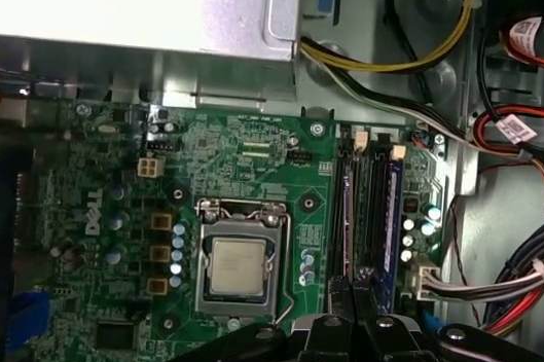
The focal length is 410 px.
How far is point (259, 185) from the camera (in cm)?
23.7
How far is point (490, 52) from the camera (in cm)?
24.3
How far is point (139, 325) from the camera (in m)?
0.232
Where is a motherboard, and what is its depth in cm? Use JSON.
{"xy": [190, 225], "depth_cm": 23.3}
